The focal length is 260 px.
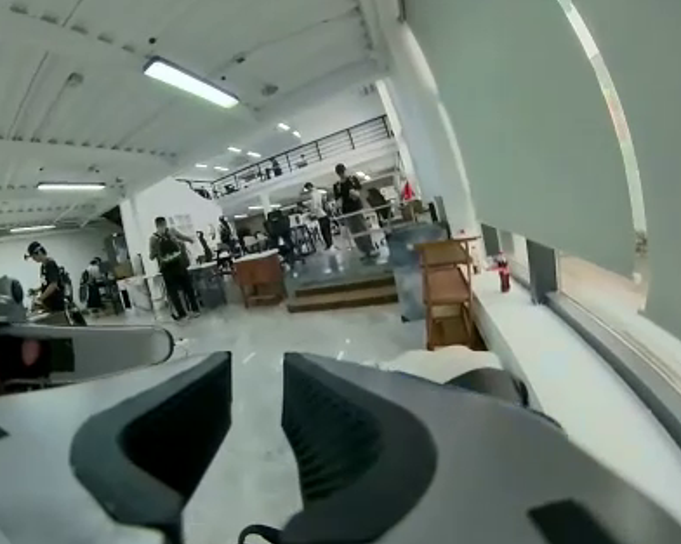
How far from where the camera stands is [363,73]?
2842 mm

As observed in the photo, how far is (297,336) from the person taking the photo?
2565 mm

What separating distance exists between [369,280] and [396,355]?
1.408 m

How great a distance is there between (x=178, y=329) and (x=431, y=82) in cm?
405.4

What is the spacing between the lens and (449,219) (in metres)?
2.177

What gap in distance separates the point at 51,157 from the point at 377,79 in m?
4.569

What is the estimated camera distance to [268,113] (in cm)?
318.2

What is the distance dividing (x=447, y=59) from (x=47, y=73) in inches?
120.30

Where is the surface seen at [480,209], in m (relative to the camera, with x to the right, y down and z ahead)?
(1.031, -0.414, 1.875)

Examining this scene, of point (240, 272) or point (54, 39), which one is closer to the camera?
point (54, 39)

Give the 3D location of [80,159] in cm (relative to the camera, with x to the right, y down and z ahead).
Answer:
(-357.9, -148.9, 227.5)

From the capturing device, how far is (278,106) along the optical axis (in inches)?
123.09

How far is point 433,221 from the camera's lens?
92.68 inches

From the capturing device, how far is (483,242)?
2143 millimetres

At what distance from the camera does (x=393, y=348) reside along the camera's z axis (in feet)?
6.693

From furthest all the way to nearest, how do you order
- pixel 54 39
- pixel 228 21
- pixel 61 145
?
pixel 61 145, pixel 228 21, pixel 54 39

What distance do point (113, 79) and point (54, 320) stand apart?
2.473m

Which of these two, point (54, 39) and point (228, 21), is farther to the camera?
point (228, 21)

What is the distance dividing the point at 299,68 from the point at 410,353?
10.157 feet

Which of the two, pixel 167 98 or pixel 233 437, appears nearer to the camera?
pixel 233 437

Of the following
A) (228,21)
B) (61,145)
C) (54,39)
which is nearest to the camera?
(54,39)

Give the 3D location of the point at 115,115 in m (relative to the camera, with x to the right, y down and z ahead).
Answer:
(-2.449, -1.716, 1.875)

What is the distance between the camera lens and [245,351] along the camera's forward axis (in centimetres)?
237.3
